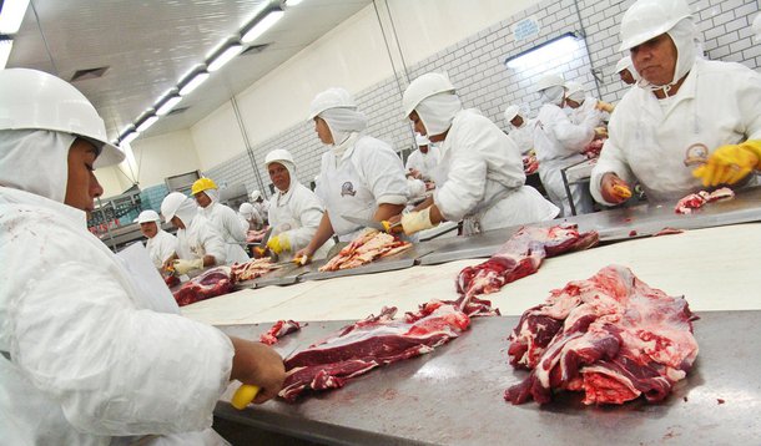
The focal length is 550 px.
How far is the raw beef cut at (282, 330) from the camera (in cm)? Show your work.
Edges: (260, 342), (297, 321)
Real size ≈ 20.1 cm
Size in the image = √((297 - 260)² + (342 - 321)²) = 43 px
Distance = focal length × real size / size in the image = 550 × 20.1 / 43 = 257.1 cm
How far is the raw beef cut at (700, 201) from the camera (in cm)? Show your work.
Edges: (674, 210), (730, 188)
Real size ≈ 30.2 cm
Size in the image = √((730 - 674)² + (210 - 188)²) = 60 px
Distance = focal length × real size / size in the image = 550 × 30.2 / 60 = 276.8 cm
